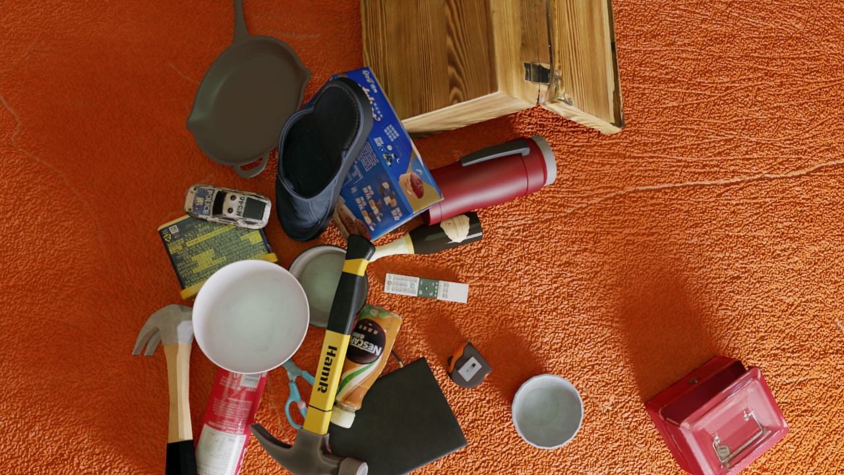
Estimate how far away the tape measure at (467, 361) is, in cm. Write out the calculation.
Opposite edges: (454, 351), (481, 383)
Actual size across the view: about 6.0 cm
Size in the image = sqrt((481 - 454)^2 + (383 - 351)^2) = 42 px
Focal length: about 610 px
Distance from the camera = focal length * actual size / size in the image = 610 * 6.0 / 42 = 87.1 cm
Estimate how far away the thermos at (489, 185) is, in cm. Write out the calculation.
Opposite edges: (422, 214), (556, 172)
Actual size across the view: about 20.1 cm
Size in the image = sqrt((556 - 422)^2 + (214 - 172)^2) = 140 px
Distance from the camera = focal length * actual size / size in the image = 610 * 20.1 / 140 = 87.6 cm
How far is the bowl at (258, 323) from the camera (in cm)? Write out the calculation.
Opposite edges: (191, 316), (309, 316)
Actual size across the view: about 15.5 cm
Size in the image = 309 - 191 = 118 px
Distance from the camera = focal length * actual size / size in the image = 610 * 15.5 / 118 = 80.1 cm
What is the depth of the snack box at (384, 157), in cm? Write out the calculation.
Opposite edges: (332, 76), (412, 219)
Actual size across the view: about 22.4 cm
Size in the image = sqrt((412 - 332)^2 + (219 - 76)^2) = 164 px
Distance from the camera = focal length * actual size / size in the image = 610 * 22.4 / 164 = 83.3 cm
